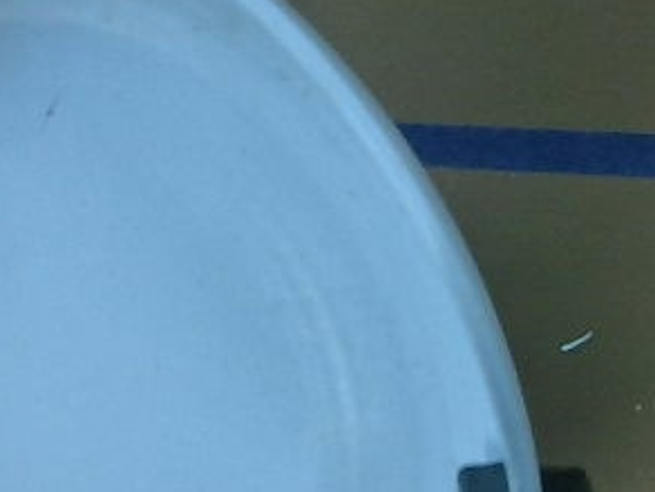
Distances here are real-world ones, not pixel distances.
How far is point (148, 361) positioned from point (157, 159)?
0.042 m

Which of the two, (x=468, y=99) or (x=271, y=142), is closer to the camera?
(x=271, y=142)

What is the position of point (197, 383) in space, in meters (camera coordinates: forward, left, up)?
(0.212, 0.025, -0.027)

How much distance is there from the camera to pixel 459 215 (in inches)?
9.14

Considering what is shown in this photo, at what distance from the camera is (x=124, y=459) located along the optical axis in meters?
0.224

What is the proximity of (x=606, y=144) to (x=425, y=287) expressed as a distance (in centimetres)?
6.4

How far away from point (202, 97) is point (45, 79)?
0.031m

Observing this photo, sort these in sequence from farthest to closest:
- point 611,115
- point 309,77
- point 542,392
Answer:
point 542,392 → point 611,115 → point 309,77

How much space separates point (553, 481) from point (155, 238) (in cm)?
9.2

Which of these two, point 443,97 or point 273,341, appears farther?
point 443,97

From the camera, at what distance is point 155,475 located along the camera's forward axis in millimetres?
221

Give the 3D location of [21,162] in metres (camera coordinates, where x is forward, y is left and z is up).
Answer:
(0.208, 0.059, 0.016)

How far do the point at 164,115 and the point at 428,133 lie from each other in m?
0.061

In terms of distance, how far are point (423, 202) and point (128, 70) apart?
59mm

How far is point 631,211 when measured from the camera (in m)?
0.225

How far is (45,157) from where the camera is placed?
8.08 inches

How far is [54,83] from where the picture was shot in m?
0.199

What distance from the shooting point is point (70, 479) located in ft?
0.755

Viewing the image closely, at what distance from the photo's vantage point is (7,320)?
0.728 ft

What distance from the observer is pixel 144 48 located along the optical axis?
0.630 feet

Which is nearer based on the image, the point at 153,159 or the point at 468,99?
the point at 153,159

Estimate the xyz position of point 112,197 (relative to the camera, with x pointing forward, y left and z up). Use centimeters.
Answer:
(20.4, 4.1, 0.9)

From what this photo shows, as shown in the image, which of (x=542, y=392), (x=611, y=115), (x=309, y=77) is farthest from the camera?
(x=542, y=392)
